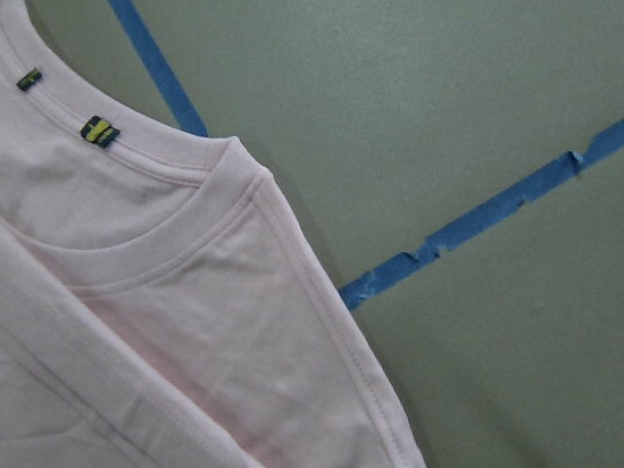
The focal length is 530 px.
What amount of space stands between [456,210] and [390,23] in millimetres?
92

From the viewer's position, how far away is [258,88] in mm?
241

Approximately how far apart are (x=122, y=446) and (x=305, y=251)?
4.19 inches

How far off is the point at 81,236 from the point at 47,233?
0.017 metres

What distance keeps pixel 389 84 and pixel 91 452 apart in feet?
0.647

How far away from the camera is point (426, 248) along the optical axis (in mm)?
211

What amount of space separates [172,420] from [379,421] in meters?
0.080

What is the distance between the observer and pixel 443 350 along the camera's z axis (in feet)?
0.658

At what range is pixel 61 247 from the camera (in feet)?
0.778

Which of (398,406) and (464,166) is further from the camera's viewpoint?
(464,166)

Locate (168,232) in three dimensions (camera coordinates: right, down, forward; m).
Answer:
(-0.062, -0.001, 0.229)

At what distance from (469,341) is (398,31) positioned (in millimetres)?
139

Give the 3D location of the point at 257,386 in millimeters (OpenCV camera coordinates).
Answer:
(-22, 61, 208)

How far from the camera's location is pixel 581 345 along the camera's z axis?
7.59 inches

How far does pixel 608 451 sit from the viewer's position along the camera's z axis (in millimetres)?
182

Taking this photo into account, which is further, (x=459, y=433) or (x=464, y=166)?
(x=464, y=166)

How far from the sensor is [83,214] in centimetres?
23.9

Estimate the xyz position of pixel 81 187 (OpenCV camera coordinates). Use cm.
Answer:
(-10.4, -2.1, 24.2)

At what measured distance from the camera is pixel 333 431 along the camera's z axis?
7.81 inches

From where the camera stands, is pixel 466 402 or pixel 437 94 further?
pixel 437 94

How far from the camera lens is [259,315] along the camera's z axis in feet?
0.703
